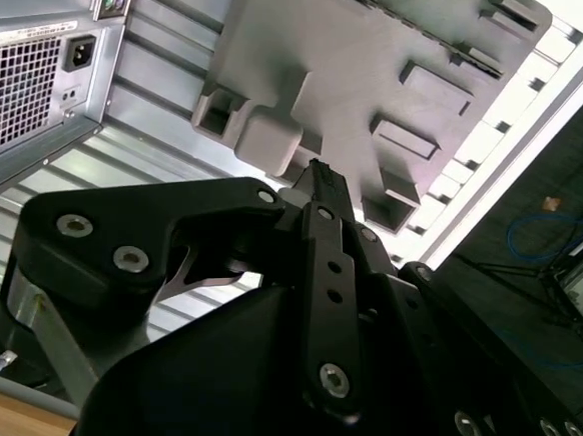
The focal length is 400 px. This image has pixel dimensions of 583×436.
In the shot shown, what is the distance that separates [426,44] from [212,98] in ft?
0.561

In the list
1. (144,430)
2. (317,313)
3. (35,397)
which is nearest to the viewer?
(144,430)

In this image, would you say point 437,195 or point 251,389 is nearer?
point 251,389

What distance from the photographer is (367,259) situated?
0.115 m

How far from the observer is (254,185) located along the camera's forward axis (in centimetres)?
12.0

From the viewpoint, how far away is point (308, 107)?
330mm

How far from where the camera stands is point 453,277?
4.547ft

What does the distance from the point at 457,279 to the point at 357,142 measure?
120.7cm

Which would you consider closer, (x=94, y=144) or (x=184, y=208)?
(x=184, y=208)

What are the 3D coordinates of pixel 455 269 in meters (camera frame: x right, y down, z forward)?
(0.566, 0.178, 1.368)

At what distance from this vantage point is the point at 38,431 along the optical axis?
0.867m

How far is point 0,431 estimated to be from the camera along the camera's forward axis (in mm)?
887

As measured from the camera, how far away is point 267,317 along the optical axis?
0.269 feet

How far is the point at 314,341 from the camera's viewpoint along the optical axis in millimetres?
71

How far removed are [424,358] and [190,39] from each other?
316mm

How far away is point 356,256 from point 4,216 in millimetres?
461

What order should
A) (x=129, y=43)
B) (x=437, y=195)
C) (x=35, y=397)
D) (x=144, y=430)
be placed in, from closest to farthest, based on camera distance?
(x=144, y=430), (x=129, y=43), (x=437, y=195), (x=35, y=397)

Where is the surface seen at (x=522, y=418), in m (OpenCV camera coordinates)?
(0.047, 0.041, 0.081)

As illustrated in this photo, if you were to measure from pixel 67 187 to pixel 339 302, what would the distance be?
40.4 centimetres

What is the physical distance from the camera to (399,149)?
0.330 m

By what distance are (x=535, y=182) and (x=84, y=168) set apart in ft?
4.099

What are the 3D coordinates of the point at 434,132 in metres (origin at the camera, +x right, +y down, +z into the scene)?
(0.120, -0.072, 0.330)

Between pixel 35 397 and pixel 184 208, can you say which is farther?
pixel 35 397
